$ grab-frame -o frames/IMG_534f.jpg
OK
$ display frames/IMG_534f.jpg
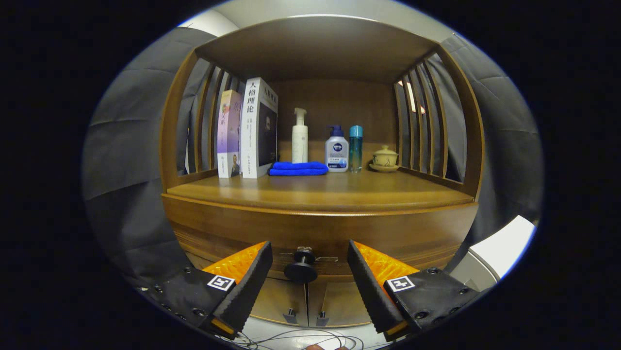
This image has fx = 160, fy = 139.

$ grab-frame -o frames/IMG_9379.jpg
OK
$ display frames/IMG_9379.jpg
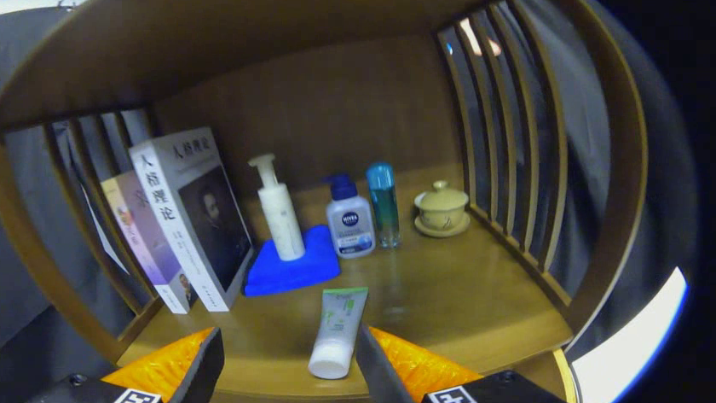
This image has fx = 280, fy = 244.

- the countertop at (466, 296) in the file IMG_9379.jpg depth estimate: 293 mm
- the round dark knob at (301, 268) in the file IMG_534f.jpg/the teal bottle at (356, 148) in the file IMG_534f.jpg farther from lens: The teal bottle
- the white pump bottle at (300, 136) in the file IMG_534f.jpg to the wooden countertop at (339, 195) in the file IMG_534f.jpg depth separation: 184 mm
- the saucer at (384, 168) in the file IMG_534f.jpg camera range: 405 mm
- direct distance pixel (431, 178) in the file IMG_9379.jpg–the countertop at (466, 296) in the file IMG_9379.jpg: 255 mm
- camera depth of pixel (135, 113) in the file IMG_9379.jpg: 358 mm
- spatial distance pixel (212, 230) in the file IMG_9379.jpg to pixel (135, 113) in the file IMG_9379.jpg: 309 mm
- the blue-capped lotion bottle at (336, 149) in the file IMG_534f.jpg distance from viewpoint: 396 mm
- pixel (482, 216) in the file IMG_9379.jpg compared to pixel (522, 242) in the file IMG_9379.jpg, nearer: Pixel (522, 242) in the file IMG_9379.jpg
